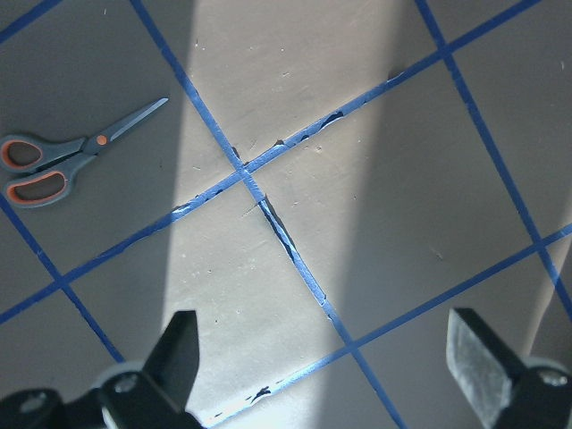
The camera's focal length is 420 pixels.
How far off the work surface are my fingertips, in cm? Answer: The tool tip's height over the work surface is 29.0 cm.
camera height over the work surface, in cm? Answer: The camera is 43.7 cm above the work surface.
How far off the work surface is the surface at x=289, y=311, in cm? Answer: Measured up from the work surface, the surface at x=289, y=311 is at 0.0 cm.
